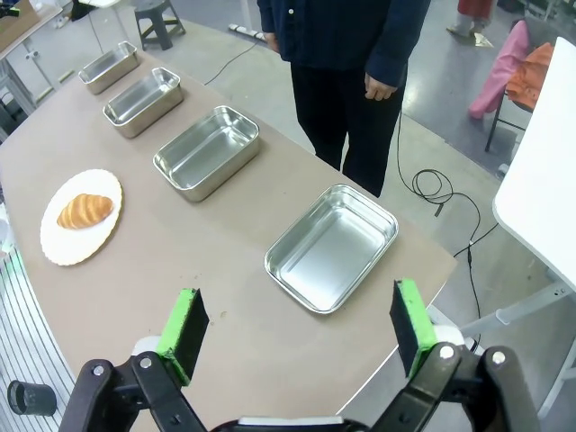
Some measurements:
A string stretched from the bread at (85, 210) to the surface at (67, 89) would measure 57.1 cm.
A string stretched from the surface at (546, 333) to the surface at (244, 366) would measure 155.3 cm.
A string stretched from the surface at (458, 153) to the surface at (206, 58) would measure 195.4 cm.
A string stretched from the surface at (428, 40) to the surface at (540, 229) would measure 251.6 cm.
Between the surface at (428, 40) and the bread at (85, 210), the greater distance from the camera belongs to the surface at (428, 40).
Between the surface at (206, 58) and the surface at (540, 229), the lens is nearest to the surface at (540, 229).
